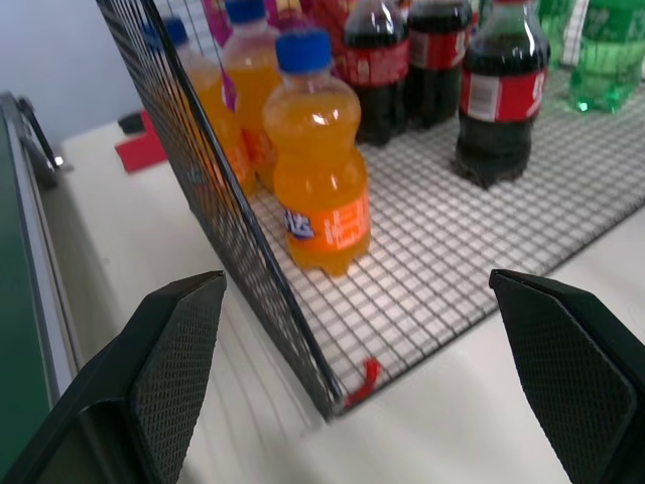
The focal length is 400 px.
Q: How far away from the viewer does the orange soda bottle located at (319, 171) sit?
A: 232 mm
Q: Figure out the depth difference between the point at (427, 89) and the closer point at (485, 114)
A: 92 mm
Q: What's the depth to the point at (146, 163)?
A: 445 mm
